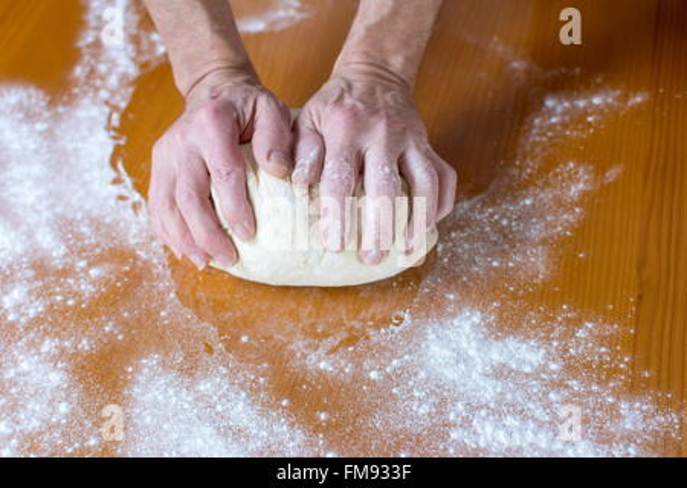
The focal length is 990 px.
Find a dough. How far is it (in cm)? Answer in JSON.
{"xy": [303, 240], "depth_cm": 83.2}
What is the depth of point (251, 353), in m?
0.85
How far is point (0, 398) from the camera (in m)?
0.84
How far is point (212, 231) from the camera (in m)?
0.83
